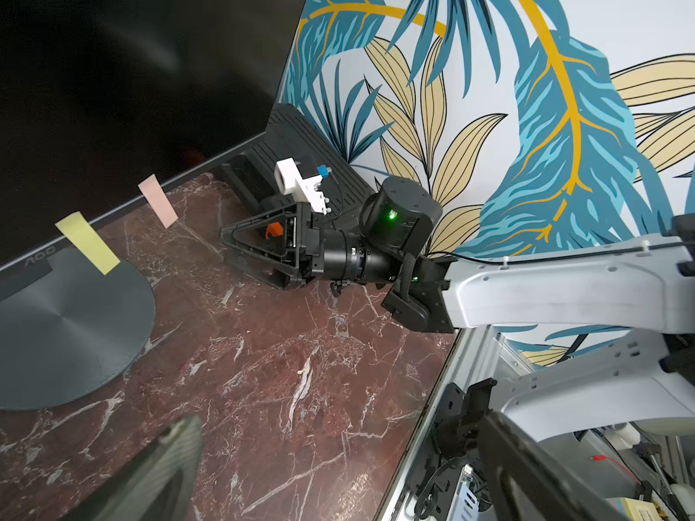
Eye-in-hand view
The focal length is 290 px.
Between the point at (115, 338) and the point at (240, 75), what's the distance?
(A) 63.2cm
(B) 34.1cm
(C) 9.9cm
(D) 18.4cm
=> B
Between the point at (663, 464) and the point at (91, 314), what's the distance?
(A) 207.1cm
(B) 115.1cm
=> B
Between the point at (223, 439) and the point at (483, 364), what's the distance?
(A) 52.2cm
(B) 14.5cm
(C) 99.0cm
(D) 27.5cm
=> A
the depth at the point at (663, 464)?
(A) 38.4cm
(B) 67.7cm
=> B
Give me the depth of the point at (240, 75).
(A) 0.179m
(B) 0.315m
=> B
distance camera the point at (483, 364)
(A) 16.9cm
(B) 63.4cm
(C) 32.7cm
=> B
